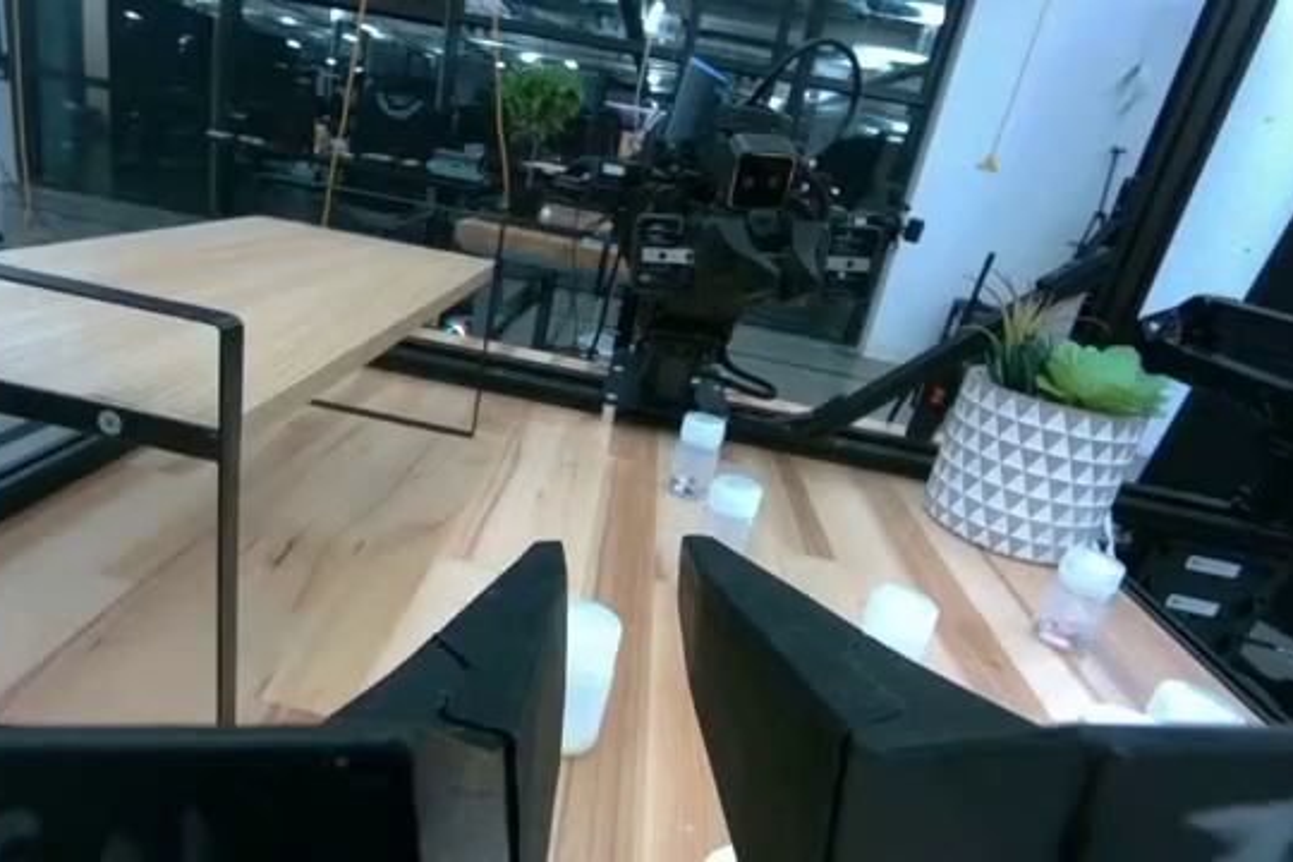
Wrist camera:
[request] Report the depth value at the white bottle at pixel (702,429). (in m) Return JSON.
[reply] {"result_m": 0.602}
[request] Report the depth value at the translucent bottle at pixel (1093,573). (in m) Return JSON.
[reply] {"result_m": 0.472}
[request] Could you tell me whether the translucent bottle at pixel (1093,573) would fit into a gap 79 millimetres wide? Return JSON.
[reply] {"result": true}
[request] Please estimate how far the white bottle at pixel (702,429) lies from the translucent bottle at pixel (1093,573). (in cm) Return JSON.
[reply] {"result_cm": 26.7}
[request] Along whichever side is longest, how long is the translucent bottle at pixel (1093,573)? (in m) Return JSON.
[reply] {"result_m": 0.066}
